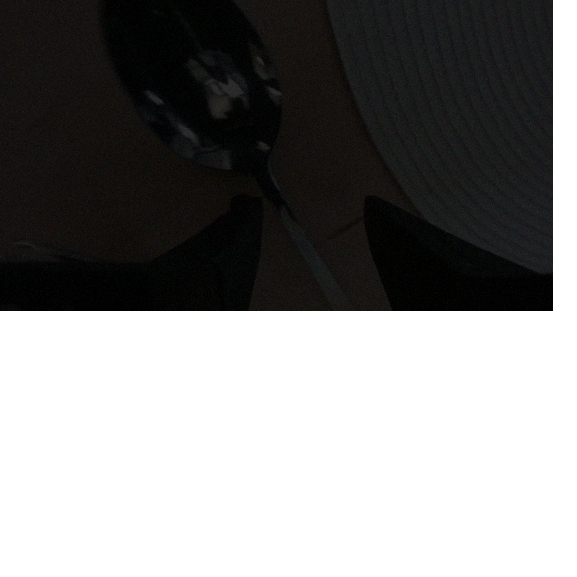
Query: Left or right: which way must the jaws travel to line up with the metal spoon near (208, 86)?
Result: Left
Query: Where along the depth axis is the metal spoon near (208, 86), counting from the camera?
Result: 8.9 centimetres
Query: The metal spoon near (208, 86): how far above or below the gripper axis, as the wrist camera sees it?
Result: 4.6 centimetres up
